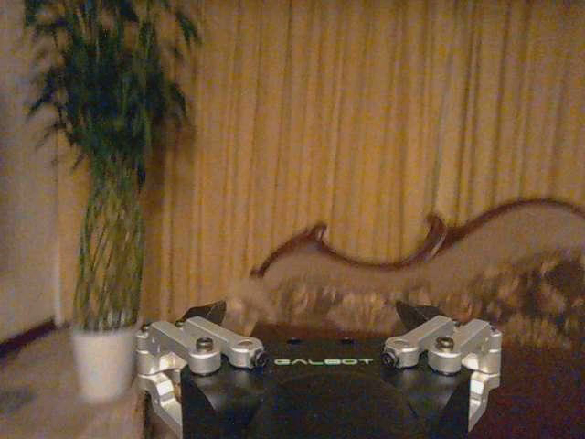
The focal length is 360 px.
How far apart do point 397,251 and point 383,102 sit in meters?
0.943

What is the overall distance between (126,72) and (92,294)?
3.605 ft

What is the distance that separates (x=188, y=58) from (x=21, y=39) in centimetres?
93.8

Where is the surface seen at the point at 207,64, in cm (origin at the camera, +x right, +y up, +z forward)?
(-55.2, 102.4, 230.2)

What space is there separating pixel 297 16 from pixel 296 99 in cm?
51.1

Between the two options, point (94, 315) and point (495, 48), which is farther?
point (495, 48)

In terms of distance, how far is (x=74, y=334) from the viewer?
5.530ft

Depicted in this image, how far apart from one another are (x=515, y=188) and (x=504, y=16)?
3.420 feet

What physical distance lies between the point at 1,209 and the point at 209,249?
1196 mm

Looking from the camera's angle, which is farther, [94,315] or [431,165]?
[431,165]

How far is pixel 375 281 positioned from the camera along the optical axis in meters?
1.697

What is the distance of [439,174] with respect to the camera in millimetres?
2240

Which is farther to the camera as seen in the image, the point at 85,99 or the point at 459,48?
the point at 459,48

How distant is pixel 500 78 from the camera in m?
2.183

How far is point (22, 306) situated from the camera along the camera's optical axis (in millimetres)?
2219

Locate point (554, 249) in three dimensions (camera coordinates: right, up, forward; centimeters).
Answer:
(109.9, -10.7, 150.5)

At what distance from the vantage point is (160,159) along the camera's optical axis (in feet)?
7.760

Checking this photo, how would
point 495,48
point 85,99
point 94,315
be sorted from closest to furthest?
point 85,99 → point 94,315 → point 495,48

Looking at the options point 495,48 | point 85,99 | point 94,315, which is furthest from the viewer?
point 495,48

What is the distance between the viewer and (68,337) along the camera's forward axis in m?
2.316

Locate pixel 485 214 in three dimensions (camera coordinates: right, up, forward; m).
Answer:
(0.933, 0.046, 1.740)

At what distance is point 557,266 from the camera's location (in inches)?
57.87

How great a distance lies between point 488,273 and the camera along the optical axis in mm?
1559
